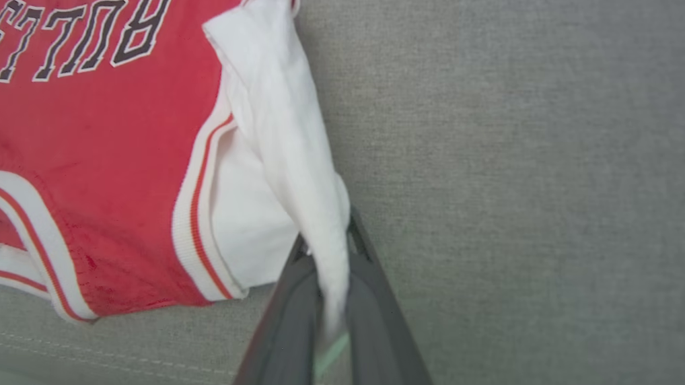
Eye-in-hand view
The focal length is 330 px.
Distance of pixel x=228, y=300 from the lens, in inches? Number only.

5.9

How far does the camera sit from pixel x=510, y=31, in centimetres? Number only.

16.4

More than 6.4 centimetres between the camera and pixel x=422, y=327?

yes

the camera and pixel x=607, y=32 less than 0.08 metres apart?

no

